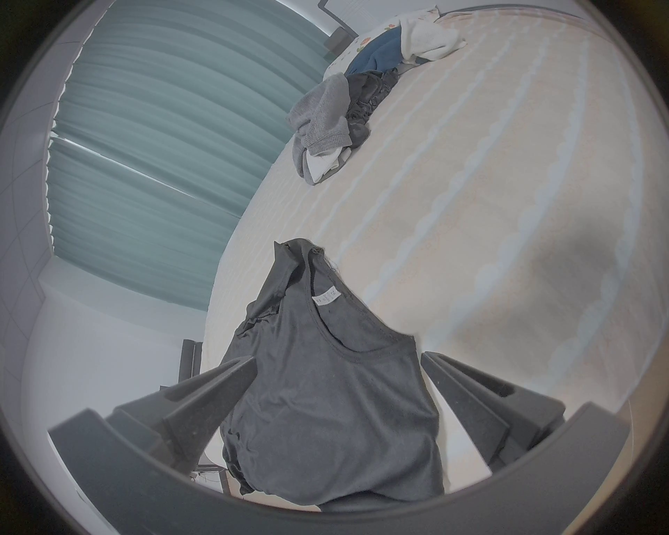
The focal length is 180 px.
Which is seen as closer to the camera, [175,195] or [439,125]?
[439,125]

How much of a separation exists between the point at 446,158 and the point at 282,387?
360 mm

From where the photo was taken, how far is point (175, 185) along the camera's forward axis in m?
1.141

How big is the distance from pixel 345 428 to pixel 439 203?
23.8 cm

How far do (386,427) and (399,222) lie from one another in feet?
0.639

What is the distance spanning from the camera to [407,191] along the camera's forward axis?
188mm

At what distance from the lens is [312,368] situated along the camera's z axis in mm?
202

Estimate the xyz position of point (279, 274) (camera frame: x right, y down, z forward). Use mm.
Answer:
(-90, 11, 293)

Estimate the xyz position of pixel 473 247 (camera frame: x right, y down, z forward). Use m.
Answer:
(0.111, -0.017, 0.120)

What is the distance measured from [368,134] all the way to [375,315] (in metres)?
0.322

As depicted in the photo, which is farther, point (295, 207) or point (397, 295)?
point (295, 207)

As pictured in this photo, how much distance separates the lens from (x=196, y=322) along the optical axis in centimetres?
207.4

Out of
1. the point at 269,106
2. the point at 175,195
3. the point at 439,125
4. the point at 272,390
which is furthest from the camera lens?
the point at 175,195

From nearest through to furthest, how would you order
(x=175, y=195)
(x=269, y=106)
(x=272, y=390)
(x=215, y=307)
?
(x=272, y=390)
(x=215, y=307)
(x=269, y=106)
(x=175, y=195)

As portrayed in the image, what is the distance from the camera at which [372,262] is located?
7.68 inches

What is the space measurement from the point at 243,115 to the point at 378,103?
1.295 meters

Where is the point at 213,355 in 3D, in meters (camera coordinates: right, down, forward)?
(-0.517, 0.374, 0.639)

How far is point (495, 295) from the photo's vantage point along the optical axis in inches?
3.91

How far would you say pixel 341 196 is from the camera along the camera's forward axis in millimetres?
283

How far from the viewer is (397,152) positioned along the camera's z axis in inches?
8.57

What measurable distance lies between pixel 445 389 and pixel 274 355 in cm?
26.9

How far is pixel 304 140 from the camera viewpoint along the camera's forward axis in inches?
11.51

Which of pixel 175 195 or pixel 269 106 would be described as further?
pixel 175 195
